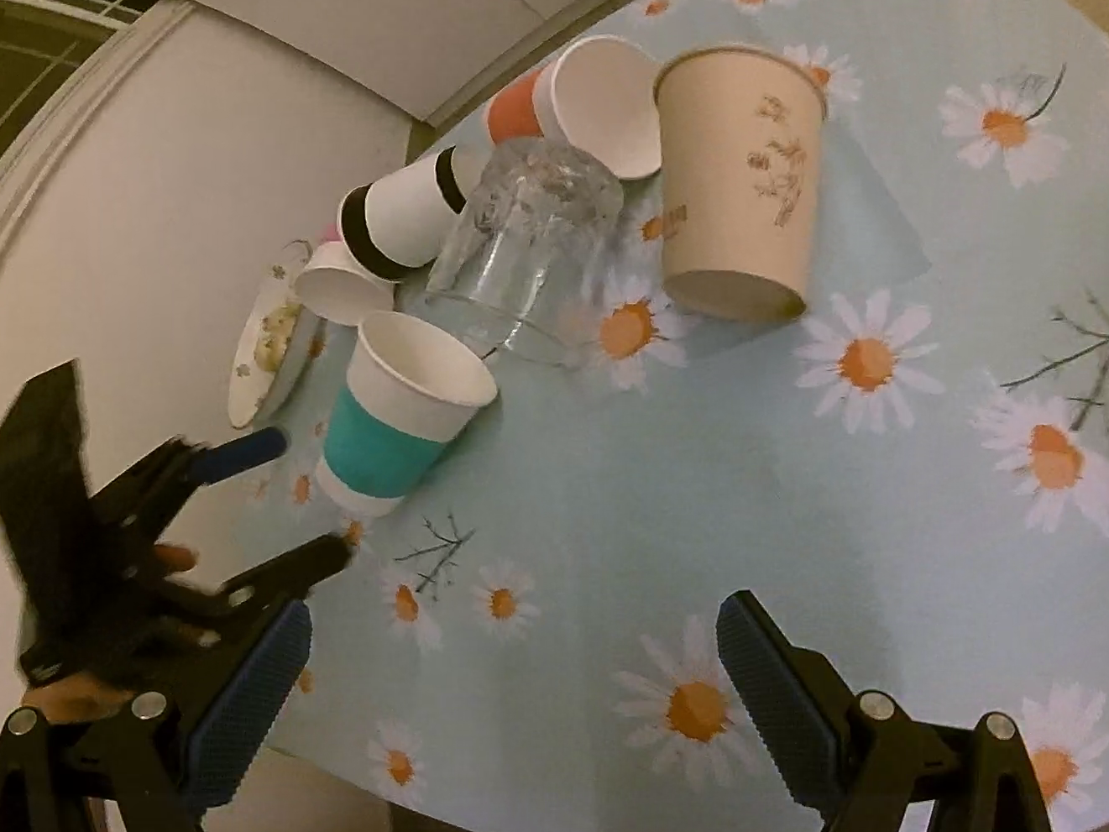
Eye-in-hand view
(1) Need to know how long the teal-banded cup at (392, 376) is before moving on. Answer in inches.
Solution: 4.2 in, roughly.
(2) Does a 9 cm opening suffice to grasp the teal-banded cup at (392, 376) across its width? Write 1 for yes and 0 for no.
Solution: 1
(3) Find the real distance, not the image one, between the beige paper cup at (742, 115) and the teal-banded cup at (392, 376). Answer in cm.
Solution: I'd say 17.2 cm.
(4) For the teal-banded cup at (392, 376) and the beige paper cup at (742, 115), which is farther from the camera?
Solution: The more distant is the teal-banded cup.
